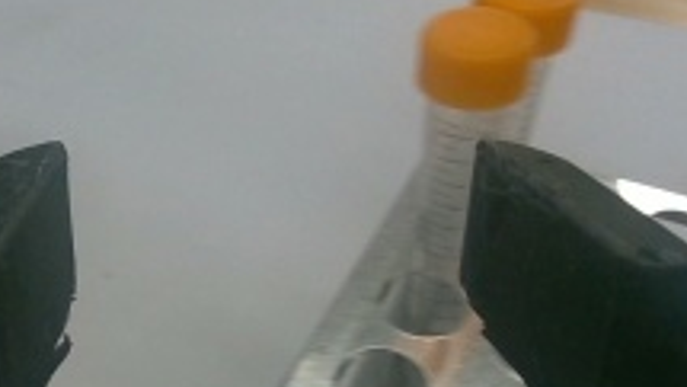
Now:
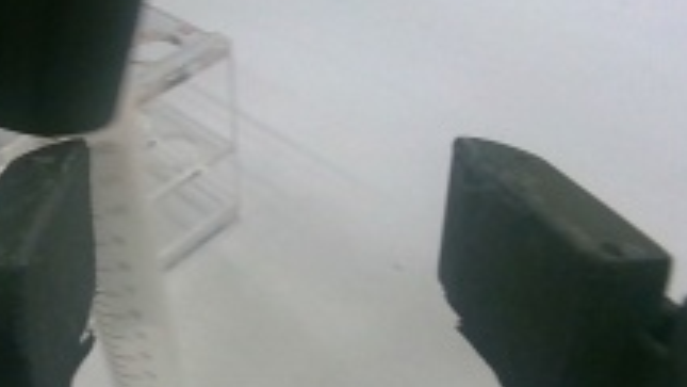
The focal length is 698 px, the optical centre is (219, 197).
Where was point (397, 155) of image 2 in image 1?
[118, 178]
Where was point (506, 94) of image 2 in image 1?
[215, 112]
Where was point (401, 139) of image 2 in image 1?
[122, 164]
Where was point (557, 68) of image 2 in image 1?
[260, 84]
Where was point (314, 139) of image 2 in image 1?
hidden
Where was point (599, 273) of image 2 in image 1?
on the gripper
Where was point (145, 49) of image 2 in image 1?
out of view
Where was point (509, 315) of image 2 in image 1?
on the gripper
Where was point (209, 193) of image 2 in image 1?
out of view
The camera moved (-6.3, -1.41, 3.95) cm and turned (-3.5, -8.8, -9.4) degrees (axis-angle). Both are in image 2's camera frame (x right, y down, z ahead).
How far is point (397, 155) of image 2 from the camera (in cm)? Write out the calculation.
Same point in image 1: (118, 178)
Lens distortion: small
Corrected for the turn = (118, 178) rotated by (3.5, 8.8, 9.4) degrees = (233, 128)
Shift in x = 233 - 397 = -164 px
Pixels from centre = 233 - 219 = 14 px
Depth = (focal length * move right - pixels from centre * move ahead) / shift = (698 * (-6.3) - 14 * 3.95) / (-164) = (-4397.4 - 55.3) / (-164) = -4452.7 / (-164) = 27.2 cm
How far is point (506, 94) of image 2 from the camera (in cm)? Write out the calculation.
Same point in image 1: (215, 112)
Lens distortion: small
Corrected for the turn = (215, 112) rotated by (3.5, 8.8, 9.4) degrees = (341, 77)
Shift in x = 341 - 506 = -165 px
Pixels from centre = 341 - 219 = 122 px
Depth = (focal length * move right - pixels from centre * move ahead) / shift = (698 * (-6.3) - 122 * 3.95) / (-165) = (-4397.4 - 481.9) / (-165) = -4879.3 / (-165) = 29.6 cm
